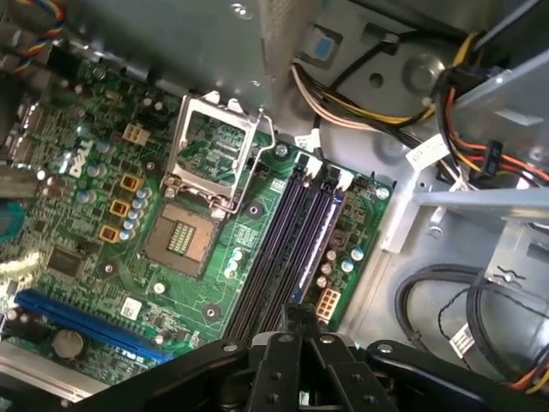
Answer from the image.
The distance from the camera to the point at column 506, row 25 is 6.4 in.
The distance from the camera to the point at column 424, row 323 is 9.5 in.
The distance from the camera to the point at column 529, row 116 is 6.3 in.
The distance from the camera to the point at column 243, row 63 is 5.4 in.
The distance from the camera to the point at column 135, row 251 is 9.0 in.
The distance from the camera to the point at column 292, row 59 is 7.9 in.
